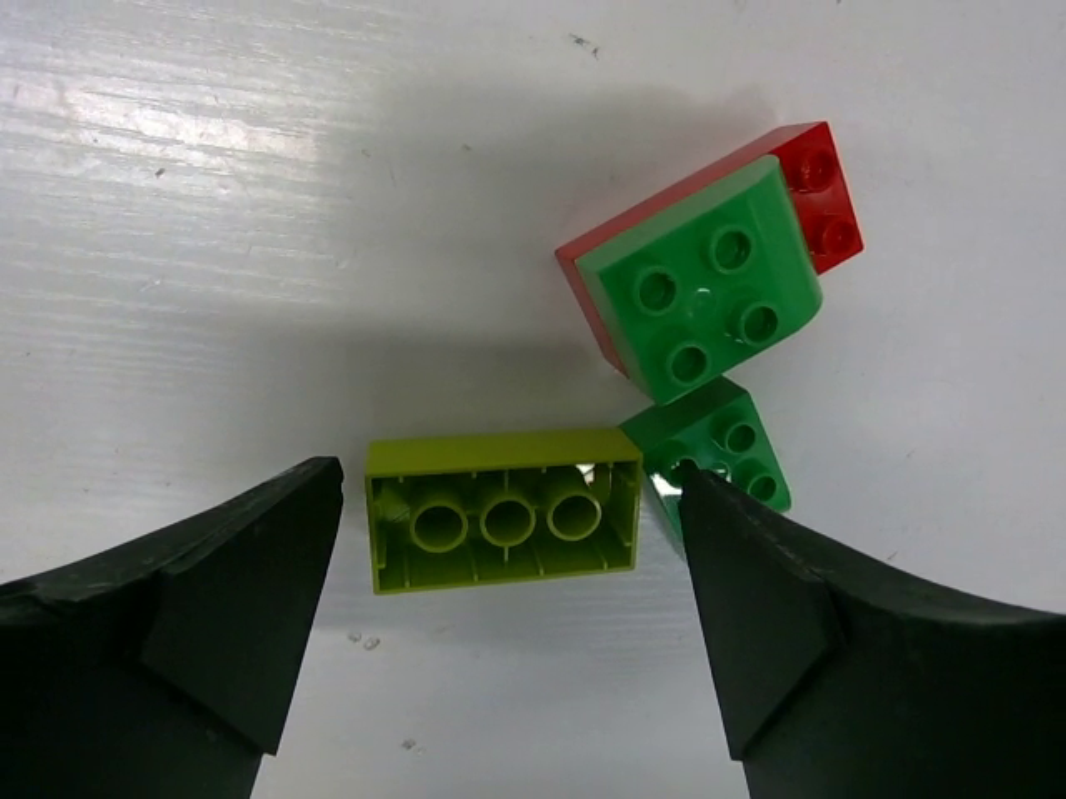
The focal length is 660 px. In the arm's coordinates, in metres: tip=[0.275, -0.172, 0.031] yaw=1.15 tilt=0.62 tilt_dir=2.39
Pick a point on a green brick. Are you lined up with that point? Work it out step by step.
Green brick: at (512, 506)
Spot straight below the gripper: (505, 477)
Error right in the image ≈ 0.002 m
Error up in the image ≈ -0.010 m
Image right, in the arm's axes = (cos(yaw), sin(yaw)) = (cos(1.15), sin(1.15)) = (0.408, 0.913)
Image up, in the arm's axes = (-sin(yaw), cos(yaw)) = (-0.913, 0.408)
Move = error right · image right + error up · image up = 0.002 · (0.408, 0.913) + (-0.010) · (-0.913, 0.408) = (0.010, -0.002) m
Goal = tip + move = (0.275, -0.172) + (0.010, -0.002) = (0.285, -0.174) m
Length of the move = √(0.010² + (-0.002)²) = 0.010 m
Lined up (within 0.02 m)? 0.010 < 0.02, so yes
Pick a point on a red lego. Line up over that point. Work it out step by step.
Red lego: at (805, 148)
Spot straight below the gripper: (505, 477)
Error right in the image ≈ 0.065 m
Error up in the image ≈ 0.072 m
Image right, in the arm's axes = (cos(yaw), sin(yaw)) = (cos(1.15), sin(1.15)) = (0.408, 0.913)
Image up, in the arm's axes = (-sin(yaw), cos(yaw)) = (-0.913, 0.408)
Move = error right · image right + error up · image up = 0.065 · (0.408, 0.913) + 0.072 · (-0.913, 0.408) = (-0.039, 0.089) m
Goal = tip + move = (0.275, -0.172) + (-0.039, 0.089) = (0.236, -0.083) m
Length of the move = √((-0.039)² + 0.089²) = 0.097 m
Lined up to begin with (within 0.02 m)? 0.097 ≥ 0.02, so no
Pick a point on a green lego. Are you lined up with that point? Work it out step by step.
Green lego: at (712, 428)
Spot straight below the gripper: (505, 477)
Error right in the image ≈ 0.050 m
Error up in the image ≈ 0.008 m
Image right, in the arm's axes = (cos(yaw), sin(yaw)) = (cos(1.15), sin(1.15)) = (0.408, 0.913)
Image up, in the arm's axes = (-sin(yaw), cos(yaw)) = (-0.913, 0.408)
Move = error right · image right + error up · image up = 0.050 · (0.408, 0.913) + 0.008 · (-0.913, 0.408) = (0.013, 0.049) m
Goal = tip + move = (0.275, -0.172) + (0.013, 0.049) = (0.288, -0.123) m
Length of the move = √(0.013² + 0.049²) = 0.051 m
Lined up (within 0.02 m)? 0.051 ≥ 0.02, so no
